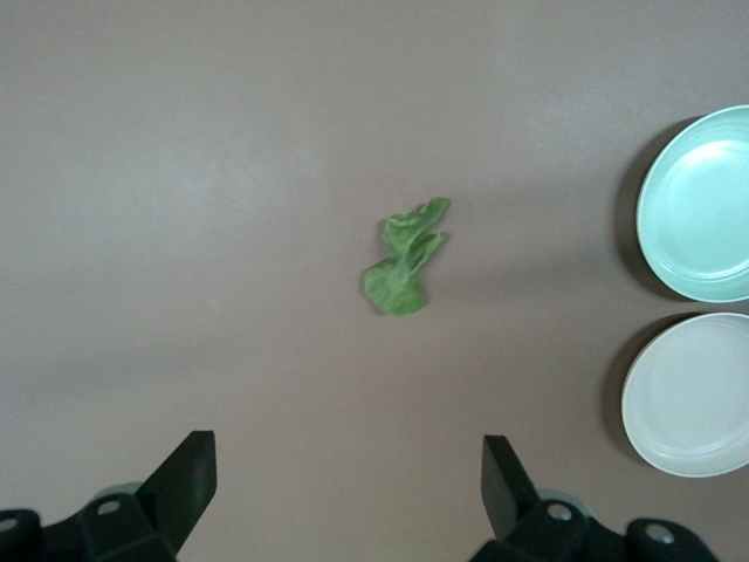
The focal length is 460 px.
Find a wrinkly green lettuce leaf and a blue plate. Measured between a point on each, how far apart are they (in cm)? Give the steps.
Wrinkly green lettuce leaf: pixel (391, 280), depth ≈ 46.5 cm
Blue plate: pixel (693, 205), depth ≈ 46.8 cm
Offset across the image ≈ 32.4 cm
Depth offset = 46.8 - 46.5 = 0.3 cm
Total distance = sqrt(offset across the image^2 + depth offset^2) = sqrt(32.4^2 + 0.3^2) = 32.4 cm
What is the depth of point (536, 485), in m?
0.55
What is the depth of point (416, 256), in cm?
46.0
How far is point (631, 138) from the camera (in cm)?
46.3
